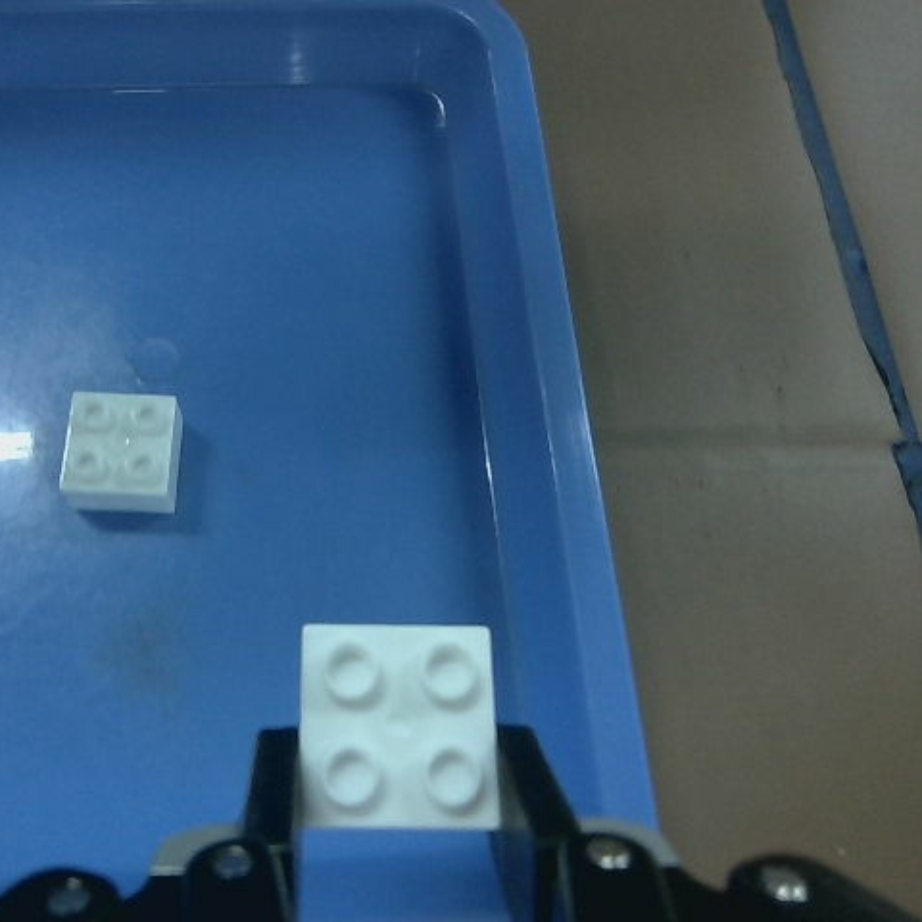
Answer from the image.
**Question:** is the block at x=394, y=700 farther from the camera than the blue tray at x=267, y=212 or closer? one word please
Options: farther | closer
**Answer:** closer

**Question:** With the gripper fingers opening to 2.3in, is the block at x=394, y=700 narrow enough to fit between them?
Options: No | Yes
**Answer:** Yes

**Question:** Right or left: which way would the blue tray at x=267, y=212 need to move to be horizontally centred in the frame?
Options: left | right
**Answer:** right

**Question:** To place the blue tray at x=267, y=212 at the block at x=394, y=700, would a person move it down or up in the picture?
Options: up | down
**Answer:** down

